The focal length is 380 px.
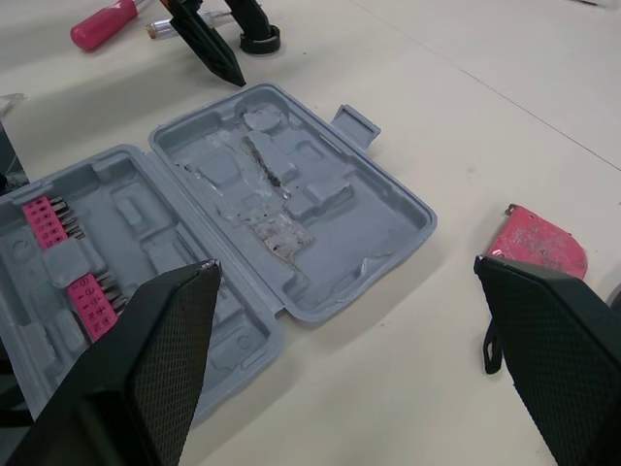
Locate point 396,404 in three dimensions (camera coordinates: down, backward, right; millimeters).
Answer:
(92, -204, 45)

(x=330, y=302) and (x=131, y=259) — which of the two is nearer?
(x=330, y=302)

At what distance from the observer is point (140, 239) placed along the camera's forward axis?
0.819 ft

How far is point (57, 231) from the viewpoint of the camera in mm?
242

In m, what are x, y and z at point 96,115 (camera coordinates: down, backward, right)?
(-0.103, -0.332, -0.189)

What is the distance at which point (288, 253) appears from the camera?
0.815 ft

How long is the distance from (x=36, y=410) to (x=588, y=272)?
33.5 centimetres

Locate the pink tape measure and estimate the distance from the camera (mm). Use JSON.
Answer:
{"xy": [539, 243], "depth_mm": 251}

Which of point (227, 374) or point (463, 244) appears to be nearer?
point (227, 374)

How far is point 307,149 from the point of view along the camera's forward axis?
0.30 metres

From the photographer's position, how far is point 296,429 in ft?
0.64

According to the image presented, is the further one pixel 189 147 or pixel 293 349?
pixel 189 147

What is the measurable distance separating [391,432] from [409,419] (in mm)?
12

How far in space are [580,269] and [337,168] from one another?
0.18 meters

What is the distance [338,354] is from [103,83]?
1.092ft

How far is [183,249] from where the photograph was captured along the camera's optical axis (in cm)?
24.0

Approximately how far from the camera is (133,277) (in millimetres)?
234

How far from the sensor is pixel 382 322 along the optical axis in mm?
229
